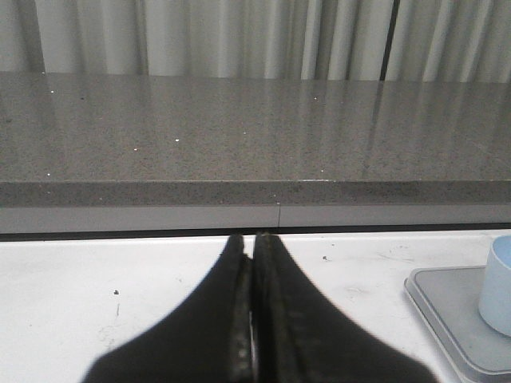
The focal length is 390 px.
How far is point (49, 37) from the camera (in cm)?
102.7
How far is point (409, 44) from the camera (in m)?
1.123
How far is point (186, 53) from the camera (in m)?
1.110
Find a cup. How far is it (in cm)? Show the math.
Pixel: (496, 294)
Edge pixels: (495, 239), (495, 329)
Apparent size = 329 − 239 = 90 px
True size ≈ 9.0 cm
Distance from the camera = focal length × true size / apparent size = 390 × 9.0 / 90 = 39.0 cm
